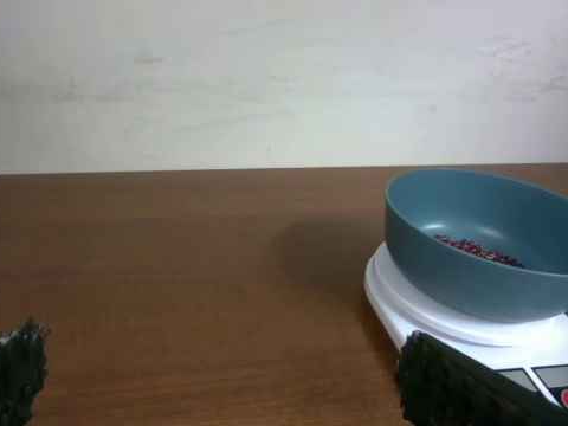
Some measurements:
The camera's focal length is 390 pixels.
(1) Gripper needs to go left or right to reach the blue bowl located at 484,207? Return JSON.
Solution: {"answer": "right"}
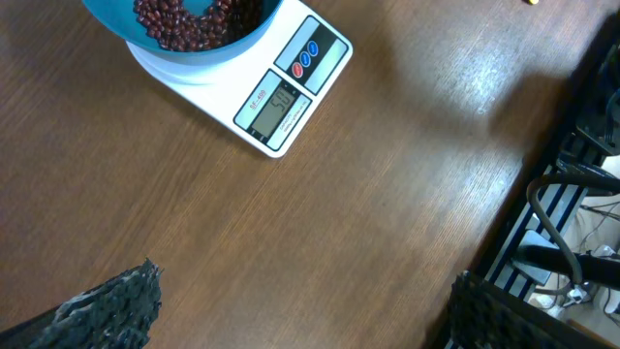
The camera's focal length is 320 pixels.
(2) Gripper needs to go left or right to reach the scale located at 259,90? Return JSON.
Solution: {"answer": "left"}
